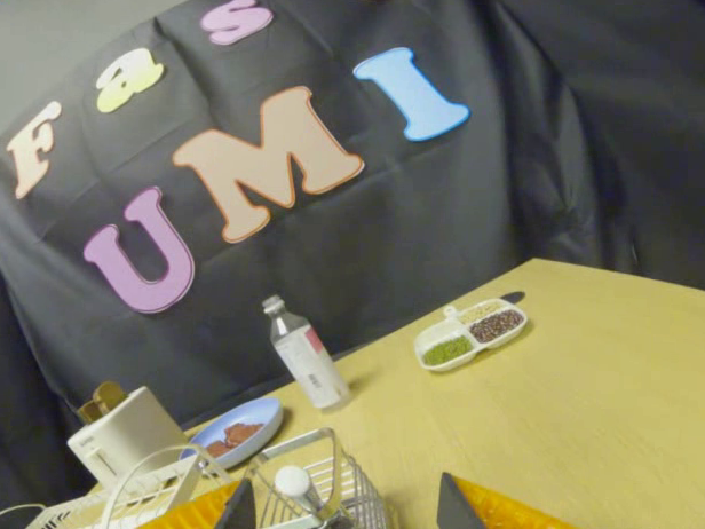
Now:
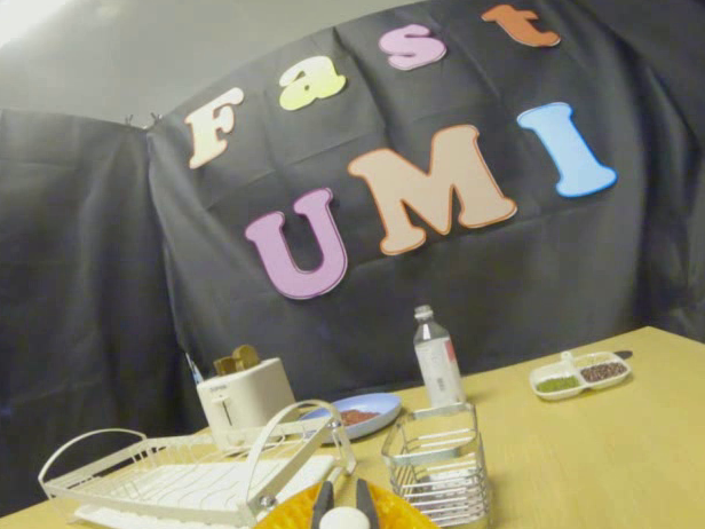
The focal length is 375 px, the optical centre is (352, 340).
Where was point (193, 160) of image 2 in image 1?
[19, 190]
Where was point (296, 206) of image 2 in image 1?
[127, 213]
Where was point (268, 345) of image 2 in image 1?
[137, 369]
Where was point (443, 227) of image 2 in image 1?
[287, 199]
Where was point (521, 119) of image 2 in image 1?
[357, 71]
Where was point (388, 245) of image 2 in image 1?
[231, 233]
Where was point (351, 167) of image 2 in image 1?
[176, 158]
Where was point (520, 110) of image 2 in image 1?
[355, 62]
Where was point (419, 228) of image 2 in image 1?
[260, 207]
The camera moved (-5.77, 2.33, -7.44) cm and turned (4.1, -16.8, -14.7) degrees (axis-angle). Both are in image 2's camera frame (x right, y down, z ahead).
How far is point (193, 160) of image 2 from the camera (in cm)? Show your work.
Match in image 1: (19, 190)
Lens distortion: too large to triangulate
Depth ≈ 104.5 cm
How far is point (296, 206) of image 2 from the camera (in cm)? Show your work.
Match in image 1: (127, 213)
Lens distortion: too large to triangulate
Depth ≈ 96.2 cm
